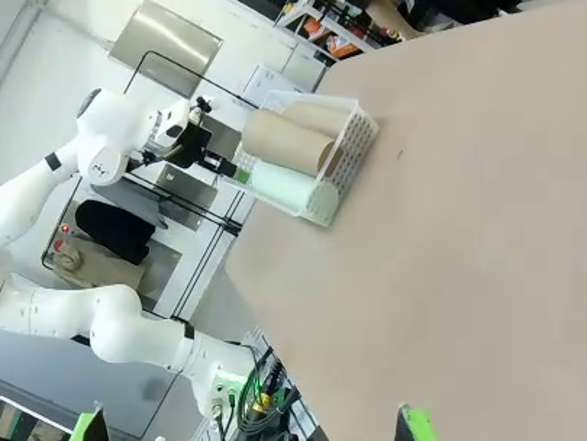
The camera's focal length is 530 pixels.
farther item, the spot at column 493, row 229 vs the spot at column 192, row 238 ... The spot at column 192, row 238
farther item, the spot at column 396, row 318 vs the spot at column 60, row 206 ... The spot at column 60, row 206
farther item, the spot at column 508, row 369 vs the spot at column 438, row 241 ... The spot at column 438, row 241
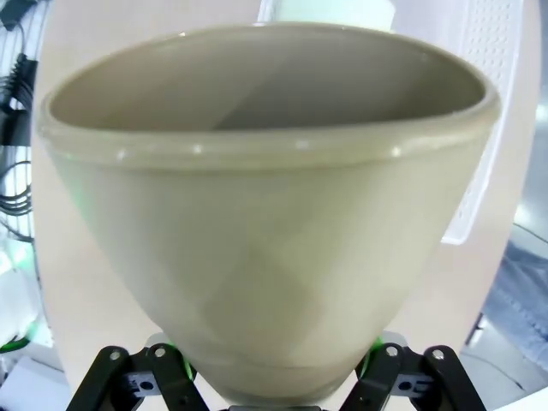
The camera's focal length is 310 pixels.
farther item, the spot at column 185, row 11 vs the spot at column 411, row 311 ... The spot at column 411, row 311
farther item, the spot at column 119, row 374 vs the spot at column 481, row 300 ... The spot at column 481, row 300
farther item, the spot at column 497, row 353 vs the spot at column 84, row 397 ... The spot at column 497, row 353
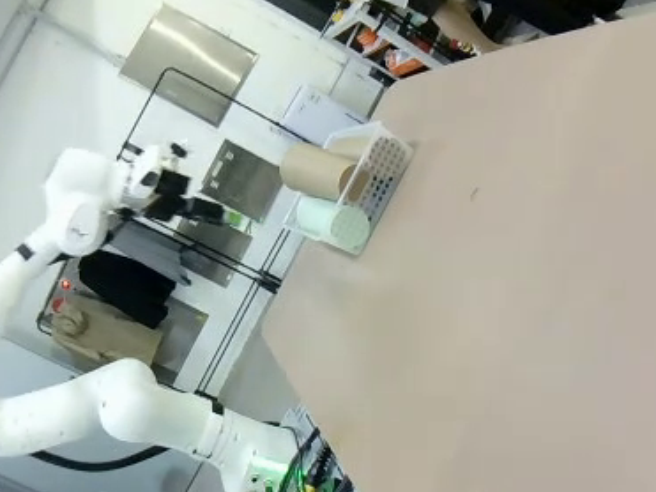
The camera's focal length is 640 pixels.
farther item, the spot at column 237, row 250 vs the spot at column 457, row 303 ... The spot at column 237, row 250
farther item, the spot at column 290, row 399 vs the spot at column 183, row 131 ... The spot at column 183, row 131
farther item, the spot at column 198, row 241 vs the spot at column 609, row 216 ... The spot at column 198, row 241
